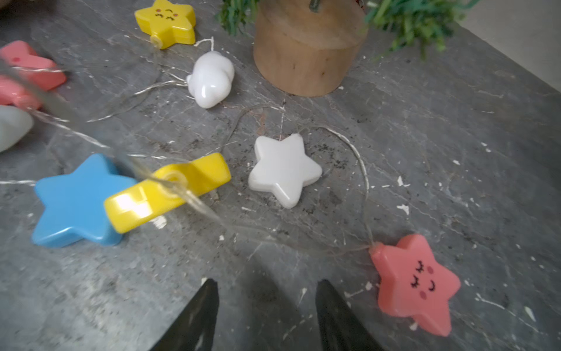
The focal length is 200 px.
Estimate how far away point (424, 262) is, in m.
0.134
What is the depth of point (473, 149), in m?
0.209
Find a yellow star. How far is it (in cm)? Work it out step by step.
Pixel: (166, 21)
Endpoints: (140, 27), (195, 18)
Size in the image = √((195 − 140)² + (27 − 18)²) = 56 px
Real size ≈ 5.6 cm
Distance = focal length × real size / size in the image = 200 × 5.6 / 56 = 20.0 cm
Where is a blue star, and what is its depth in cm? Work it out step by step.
Pixel: (73, 195)
Endpoints: (82, 238), (87, 159)
Size in the image = √((87 − 82)² + (238 − 159)²) = 79 px
Real size ≈ 4.9 cm
Distance = focal length × real size / size in the image = 200 × 4.9 / 79 = 12.4 cm
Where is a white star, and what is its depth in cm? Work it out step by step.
Pixel: (285, 170)
Endpoints: (255, 151), (313, 182)
Size in the image = √((313 − 255)² + (182 − 151)²) = 66 px
Real size ≈ 5.1 cm
Distance = focal length × real size / size in the image = 200 × 5.1 / 66 = 15.5 cm
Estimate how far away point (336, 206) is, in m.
0.160
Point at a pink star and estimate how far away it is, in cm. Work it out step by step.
Pixel: (419, 285)
Endpoints: (379, 293), (459, 280)
Size in the image = √((459 − 379)² + (293 − 280)²) = 81 px
Real size ≈ 5.5 cm
Distance = focal length × real size / size in the image = 200 × 5.5 / 81 = 13.6 cm
